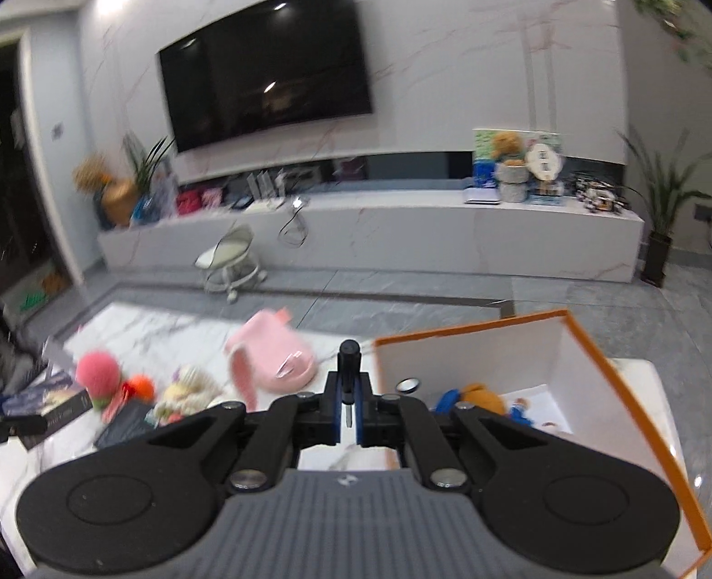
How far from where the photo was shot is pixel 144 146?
1.852 m

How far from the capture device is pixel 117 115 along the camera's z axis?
1.776 meters

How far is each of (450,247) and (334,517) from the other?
1.426m

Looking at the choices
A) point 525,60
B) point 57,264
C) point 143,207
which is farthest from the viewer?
point 57,264

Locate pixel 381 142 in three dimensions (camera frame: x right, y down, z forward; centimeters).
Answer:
(12.2, -69.2, 150.2)

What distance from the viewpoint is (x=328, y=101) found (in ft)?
4.498

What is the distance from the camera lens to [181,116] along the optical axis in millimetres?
1586

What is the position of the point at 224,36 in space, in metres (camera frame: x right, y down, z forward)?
(-0.656, -1.288, 1.277)

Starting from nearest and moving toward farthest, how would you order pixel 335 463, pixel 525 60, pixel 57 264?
pixel 335 463, pixel 525 60, pixel 57 264

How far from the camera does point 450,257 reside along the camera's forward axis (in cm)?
142.0

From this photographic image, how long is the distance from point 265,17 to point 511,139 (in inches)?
49.41

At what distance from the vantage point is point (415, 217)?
137.6 centimetres

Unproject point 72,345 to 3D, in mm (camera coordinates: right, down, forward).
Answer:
(-671, 128, 592)

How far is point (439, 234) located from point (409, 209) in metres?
0.165

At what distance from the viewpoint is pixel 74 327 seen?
5.072 ft

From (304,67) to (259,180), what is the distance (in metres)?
0.660

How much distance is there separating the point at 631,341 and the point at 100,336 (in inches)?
62.14

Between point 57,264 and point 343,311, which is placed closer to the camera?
point 343,311

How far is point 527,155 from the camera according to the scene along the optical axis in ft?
4.065

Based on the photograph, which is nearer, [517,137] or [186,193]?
[517,137]

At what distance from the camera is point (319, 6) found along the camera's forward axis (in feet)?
3.665

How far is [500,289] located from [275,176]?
1.259m

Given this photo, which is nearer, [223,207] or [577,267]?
[577,267]
